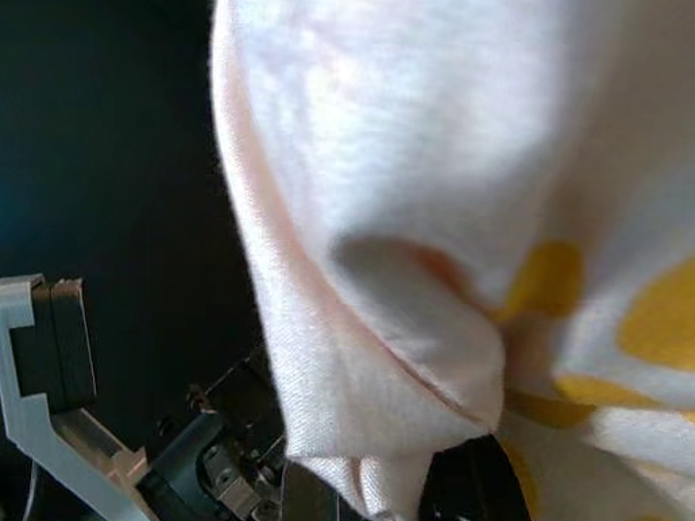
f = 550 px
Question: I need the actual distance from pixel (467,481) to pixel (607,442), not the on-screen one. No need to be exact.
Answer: 22 mm

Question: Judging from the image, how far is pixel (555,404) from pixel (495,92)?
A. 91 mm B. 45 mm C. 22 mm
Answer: B

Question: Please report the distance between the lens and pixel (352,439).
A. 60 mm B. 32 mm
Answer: A

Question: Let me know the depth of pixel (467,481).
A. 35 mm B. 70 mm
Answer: B

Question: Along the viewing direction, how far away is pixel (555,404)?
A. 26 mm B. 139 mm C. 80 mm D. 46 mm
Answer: C

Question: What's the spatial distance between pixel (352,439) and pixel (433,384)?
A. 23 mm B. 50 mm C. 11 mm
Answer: C

